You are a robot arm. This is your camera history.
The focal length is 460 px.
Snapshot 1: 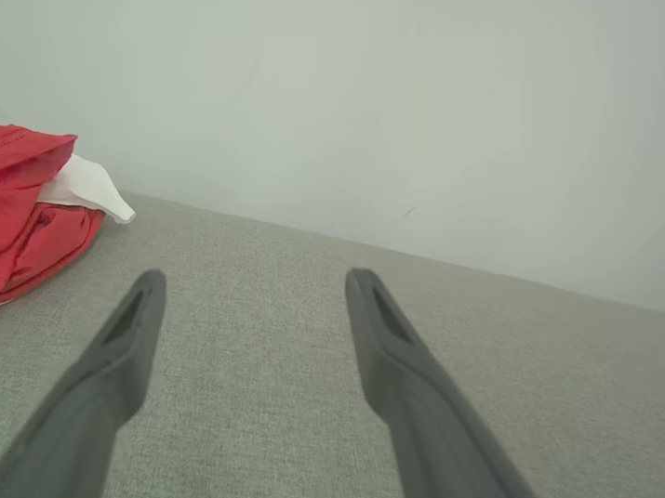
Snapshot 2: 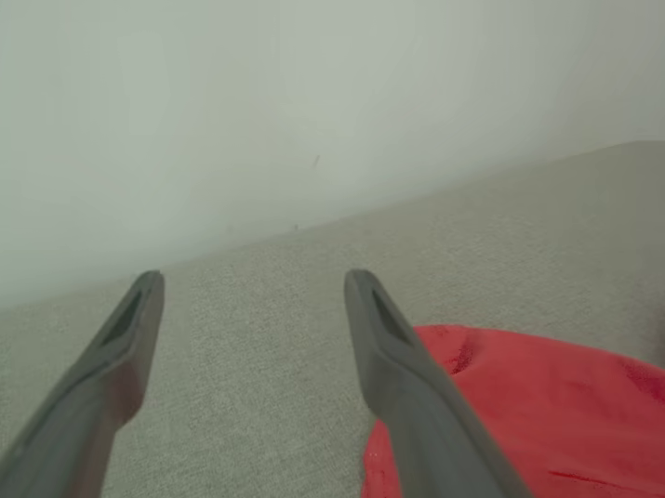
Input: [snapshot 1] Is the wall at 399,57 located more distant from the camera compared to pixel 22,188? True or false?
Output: True.
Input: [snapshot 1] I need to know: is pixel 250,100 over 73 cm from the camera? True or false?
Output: False.
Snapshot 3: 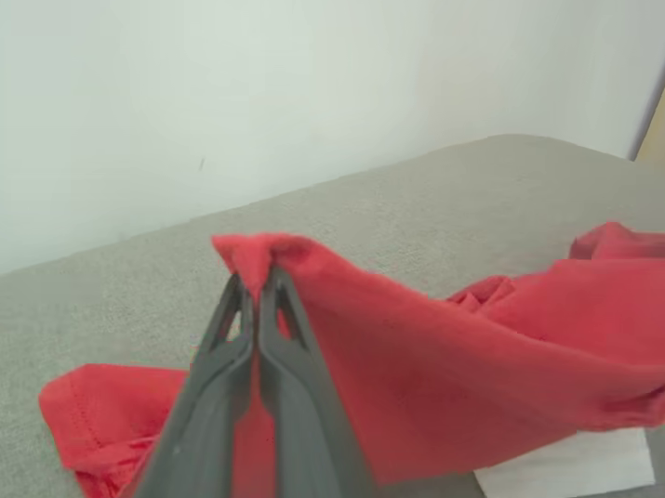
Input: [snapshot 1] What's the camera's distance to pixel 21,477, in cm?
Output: 5.2 cm.
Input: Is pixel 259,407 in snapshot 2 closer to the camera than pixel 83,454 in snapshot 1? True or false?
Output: False.
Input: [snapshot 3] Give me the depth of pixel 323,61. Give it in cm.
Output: 63.3 cm.
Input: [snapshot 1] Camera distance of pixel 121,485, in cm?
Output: 18.6 cm.
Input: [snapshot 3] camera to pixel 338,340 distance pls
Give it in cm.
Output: 14.0 cm.
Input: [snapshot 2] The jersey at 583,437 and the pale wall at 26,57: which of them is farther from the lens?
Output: The pale wall.
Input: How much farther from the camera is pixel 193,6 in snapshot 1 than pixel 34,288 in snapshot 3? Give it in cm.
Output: 20.6 cm.
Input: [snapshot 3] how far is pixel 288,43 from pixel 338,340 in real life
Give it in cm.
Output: 54.0 cm.
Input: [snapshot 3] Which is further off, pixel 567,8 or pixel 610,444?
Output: Pixel 567,8.
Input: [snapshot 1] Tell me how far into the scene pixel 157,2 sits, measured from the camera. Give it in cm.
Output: 51.1 cm.
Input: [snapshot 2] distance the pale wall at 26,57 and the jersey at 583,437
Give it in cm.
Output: 48.1 cm.
